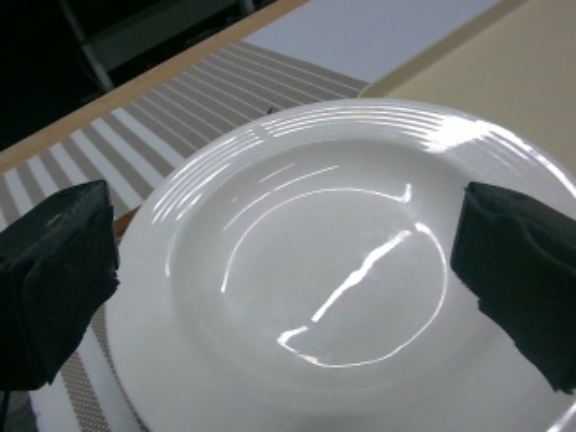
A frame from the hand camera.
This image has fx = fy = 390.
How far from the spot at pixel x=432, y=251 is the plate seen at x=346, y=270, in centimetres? 4.2 cm
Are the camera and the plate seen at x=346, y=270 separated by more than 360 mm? No
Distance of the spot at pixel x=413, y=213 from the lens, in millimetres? 208 mm
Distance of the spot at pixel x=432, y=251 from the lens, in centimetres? 19.2 cm
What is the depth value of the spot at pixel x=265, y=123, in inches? 9.7 in
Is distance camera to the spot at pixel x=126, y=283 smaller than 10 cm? No
